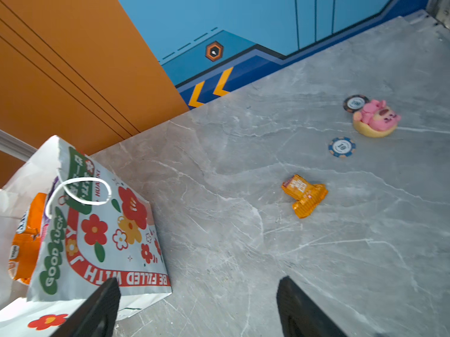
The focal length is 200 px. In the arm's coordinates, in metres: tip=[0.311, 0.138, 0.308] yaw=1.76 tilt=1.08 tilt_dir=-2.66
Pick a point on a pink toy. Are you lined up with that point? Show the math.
Pink toy: pixel (376, 119)
Going straight down, the gripper lands at: (282, 296)
Gap right in the image ≈ 0.202 m
Gap up in the image ≈ 0.236 m
Image right, in the arm's axes = (cos(yaw), sin(yaw)) = (cos(1.76), sin(1.76)) = (-0.188, 0.982)
Image up, in the arm's axes = (-sin(yaw), cos(yaw)) = (-0.982, -0.188)
Move = gap right × image right + gap up × image up = 0.202 × (-0.188, 0.982) + 0.236 × (-0.982, -0.188) = (-0.270, 0.154) m
Target = tip + move = (0.311, 0.138) + (-0.270, 0.154) = (0.041, 0.292) m
Length of the move = √((-0.270)² + 0.154²) = 0.311 m
Lined up (within 0.02 m)? 0.311 ≥ 0.02, so no
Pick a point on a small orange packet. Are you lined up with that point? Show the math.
Small orange packet: pixel (305, 195)
Going straight down, the gripper lands at: (282, 296)
Gap right in the image ≈ 0.069 m
Gap up in the image ≈ 0.138 m
Image right, in the arm's axes = (cos(yaw), sin(yaw)) = (cos(1.76), sin(1.76)) = (-0.188, 0.982)
Image up, in the arm's axes = (-sin(yaw), cos(yaw)) = (-0.982, -0.188)
Move = gap right × image right + gap up × image up = 0.069 × (-0.188, 0.982) + 0.138 × (-0.982, -0.188) = (-0.148, 0.042) m
Target = tip + move = (0.311, 0.138) + (-0.148, 0.042) = (0.163, 0.180) m
Length of the move = √((-0.148)² + 0.042²) = 0.154 m
Lined up (within 0.02 m)? 0.154 ≥ 0.02, so no
